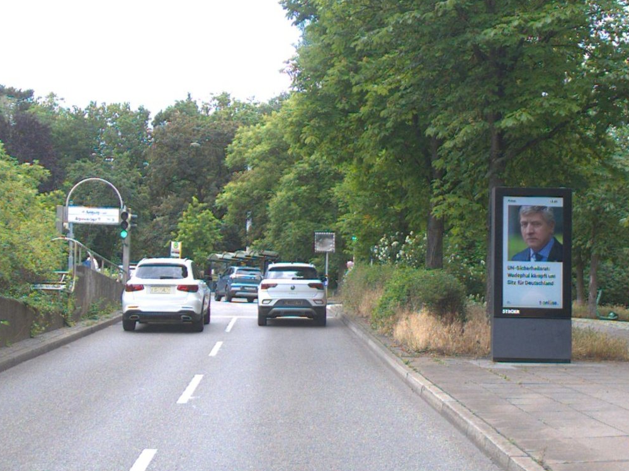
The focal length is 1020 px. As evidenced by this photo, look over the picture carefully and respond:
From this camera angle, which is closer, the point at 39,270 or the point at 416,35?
the point at 416,35

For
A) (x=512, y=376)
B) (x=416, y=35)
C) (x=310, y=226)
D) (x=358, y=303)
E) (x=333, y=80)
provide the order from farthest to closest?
(x=310, y=226) > (x=358, y=303) > (x=333, y=80) > (x=416, y=35) > (x=512, y=376)

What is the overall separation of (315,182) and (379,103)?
3319cm

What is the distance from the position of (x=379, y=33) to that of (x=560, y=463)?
1033cm

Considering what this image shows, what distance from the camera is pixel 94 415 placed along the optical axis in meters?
10.6

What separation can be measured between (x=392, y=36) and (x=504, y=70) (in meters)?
2.92

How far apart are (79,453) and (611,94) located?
12.3 m

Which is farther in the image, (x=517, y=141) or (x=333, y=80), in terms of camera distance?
(x=333, y=80)

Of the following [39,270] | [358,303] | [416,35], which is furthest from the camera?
[358,303]

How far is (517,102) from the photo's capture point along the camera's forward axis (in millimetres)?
19097

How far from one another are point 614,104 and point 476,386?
674cm

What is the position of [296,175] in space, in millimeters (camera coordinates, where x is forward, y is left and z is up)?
(55269, 980, 3095)

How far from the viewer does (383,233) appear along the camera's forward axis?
32.9 m

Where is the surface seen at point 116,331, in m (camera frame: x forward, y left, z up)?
(23.57, 4.61, -2.14)

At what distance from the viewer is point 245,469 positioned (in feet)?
26.0

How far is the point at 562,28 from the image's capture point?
1598 centimetres

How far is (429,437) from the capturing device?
30.9ft

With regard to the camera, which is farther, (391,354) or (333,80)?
(333,80)

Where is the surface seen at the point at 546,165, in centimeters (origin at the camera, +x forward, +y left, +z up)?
(1875, -425, 122)

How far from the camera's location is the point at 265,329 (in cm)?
2507

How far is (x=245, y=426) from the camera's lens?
1000 centimetres

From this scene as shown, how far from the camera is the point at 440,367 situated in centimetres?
1455

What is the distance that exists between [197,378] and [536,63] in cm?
775
